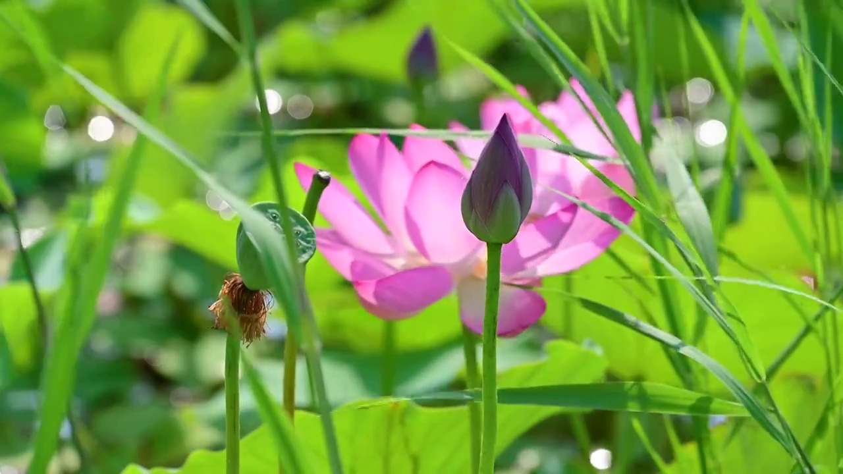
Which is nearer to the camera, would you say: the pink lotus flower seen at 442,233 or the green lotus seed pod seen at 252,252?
The green lotus seed pod
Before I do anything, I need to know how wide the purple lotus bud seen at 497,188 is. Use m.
0.04 m
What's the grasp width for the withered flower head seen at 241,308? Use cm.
4 cm
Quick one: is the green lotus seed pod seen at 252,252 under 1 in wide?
No
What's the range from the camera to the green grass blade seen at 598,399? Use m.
1.18 m
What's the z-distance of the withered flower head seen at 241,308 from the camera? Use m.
1.12 m
